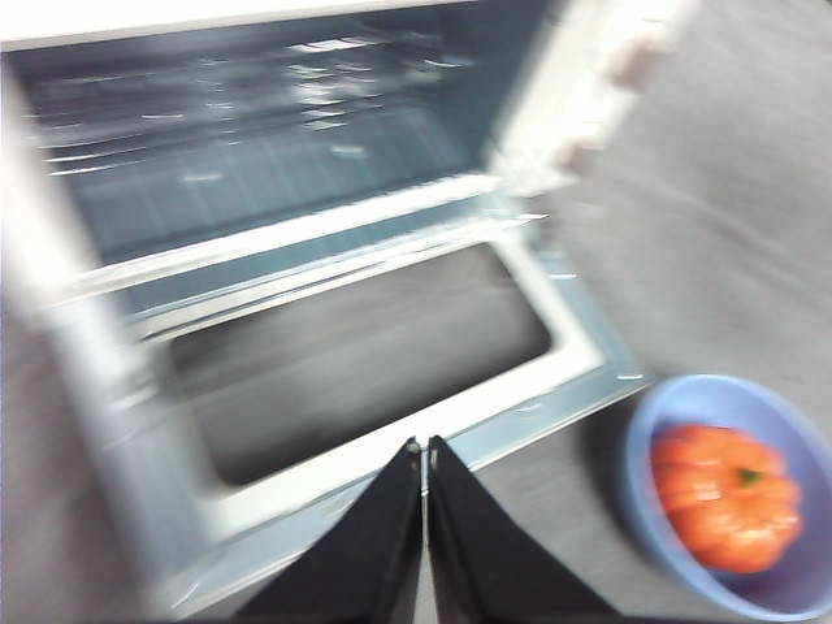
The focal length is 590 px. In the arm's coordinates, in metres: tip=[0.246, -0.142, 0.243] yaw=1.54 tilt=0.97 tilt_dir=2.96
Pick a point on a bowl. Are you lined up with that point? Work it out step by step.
Bowl: pixel (638, 468)
Going straight down, the gripper lands at: (337, 609)
Error right in the image ≈ 0.160 m
Error up in the image ≈ 0.069 m
Image right, in the arm's axes = (cos(yaw), sin(yaw)) = (cos(1.54), sin(1.54)) = (0.031, 1.000)
Image up, in the arm's axes = (-sin(yaw), cos(yaw)) = (-1.000, 0.031)
Move = error right × image right + error up × image up = 0.160 × (0.031, 1.000) + 0.069 × (-1.000, 0.031) = (-0.064, 0.162) m
Target = tip + move = (0.246, -0.142) + (-0.064, 0.162) = (0.182, 0.020) m
Distance to move = √((-0.064)² + 0.162²) = 0.174 m
Lined up (within 0.02 m)? 0.174 ≥ 0.02, so no
